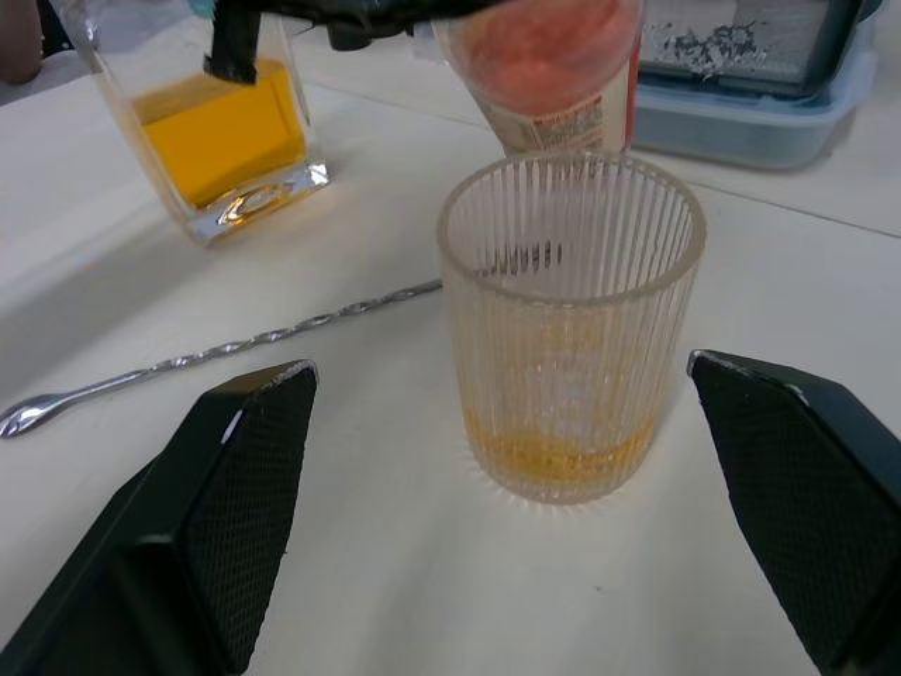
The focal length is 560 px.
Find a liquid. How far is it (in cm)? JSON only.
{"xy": [217, 133], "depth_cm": 28.5}
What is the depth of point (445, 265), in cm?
14.0
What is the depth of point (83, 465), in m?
0.21
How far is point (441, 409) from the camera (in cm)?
21.9
